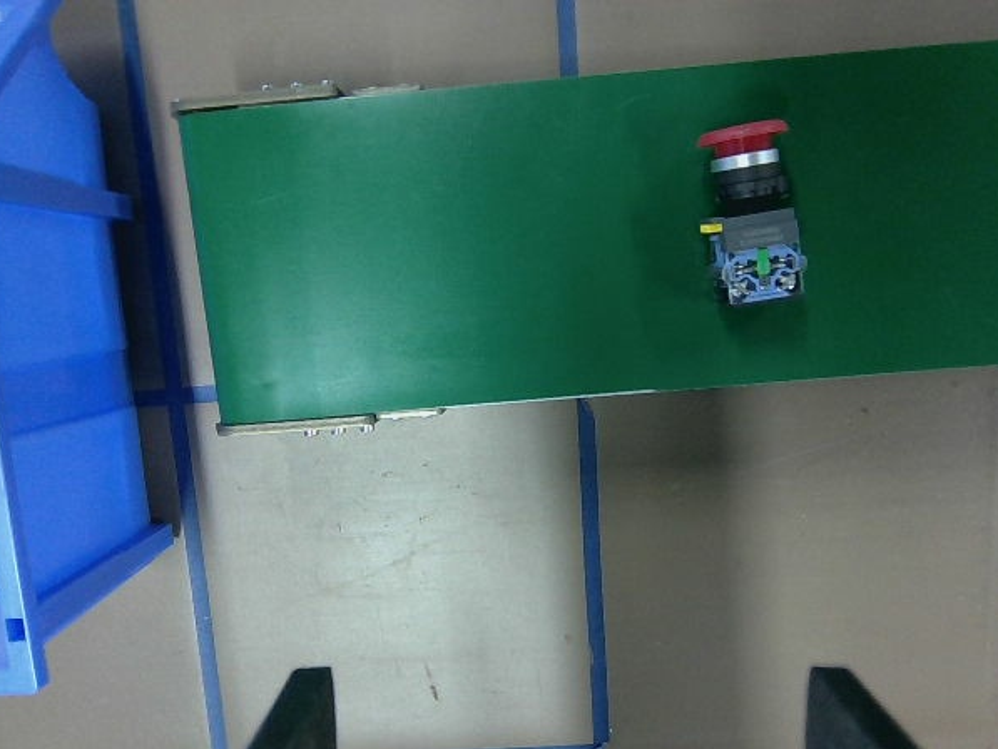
By how much should the gripper move forward to bring its tips level with the blue bin at column 69, row 527 in centimetres? No need to be exact.
22
Looking at the image, how far left or right of the fingertips is the blue bin at column 69, row 527 in centimetres? No need to be exact.
left 23
